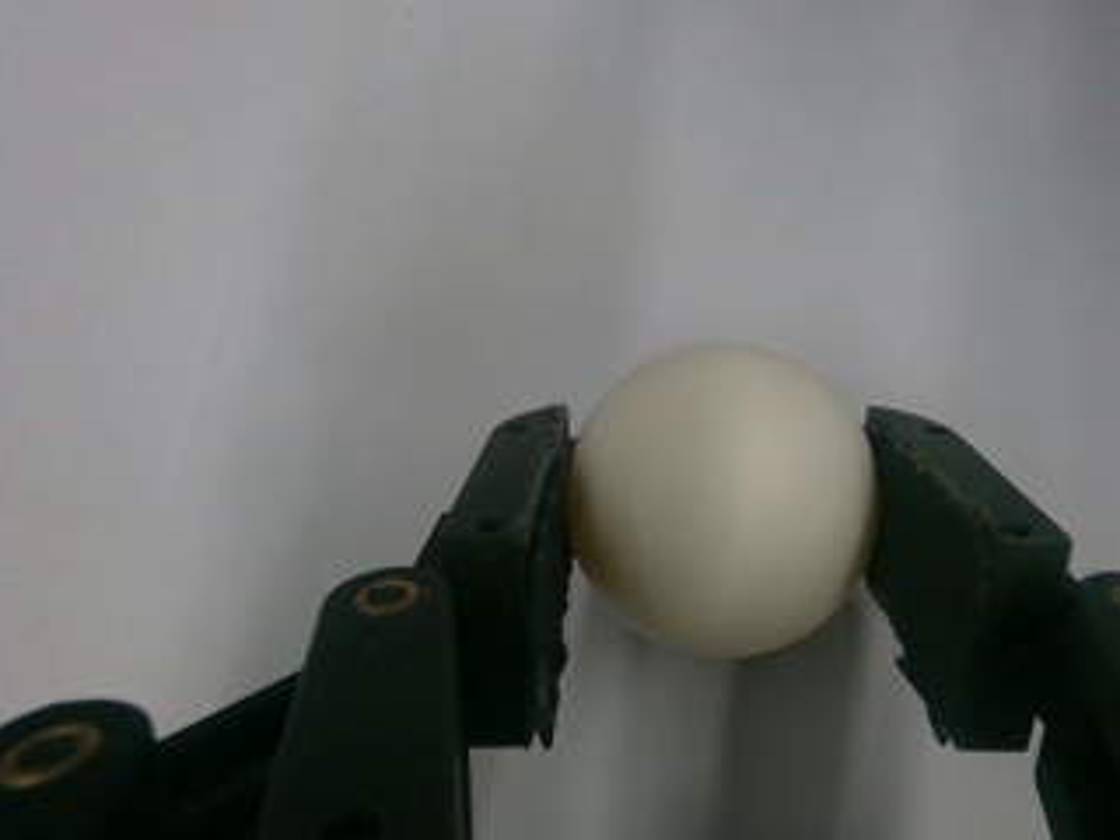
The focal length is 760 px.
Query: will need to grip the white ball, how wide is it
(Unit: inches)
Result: 1.3
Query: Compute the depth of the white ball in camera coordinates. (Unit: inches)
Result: 3.0
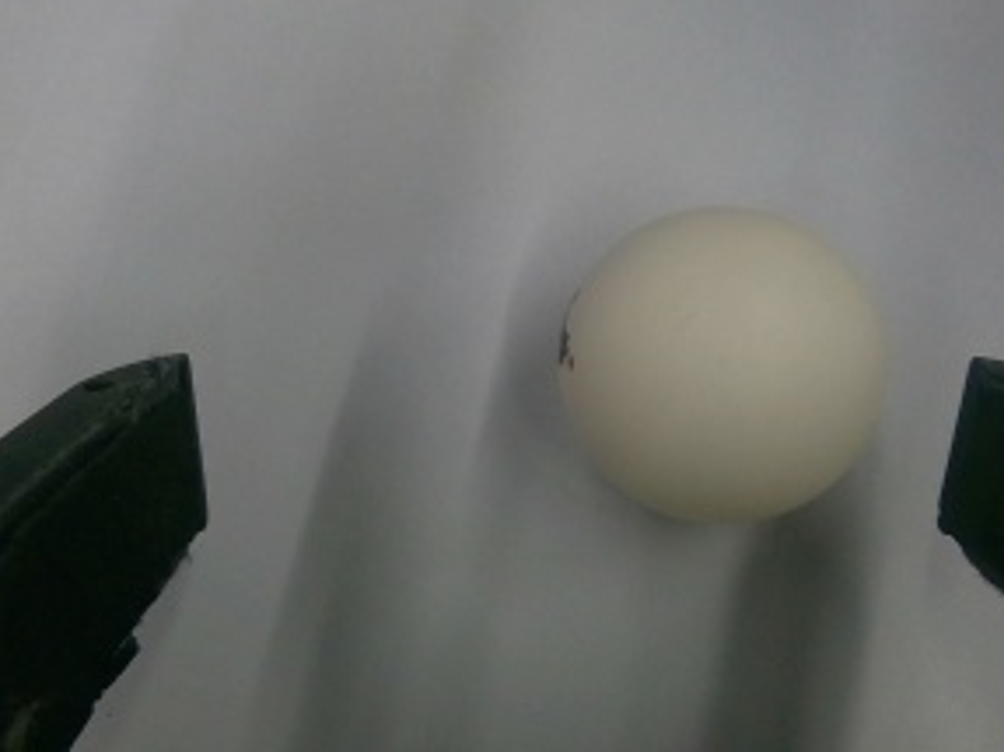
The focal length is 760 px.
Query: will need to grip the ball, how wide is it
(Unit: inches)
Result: 1.5
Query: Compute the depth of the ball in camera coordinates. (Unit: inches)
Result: 3.3
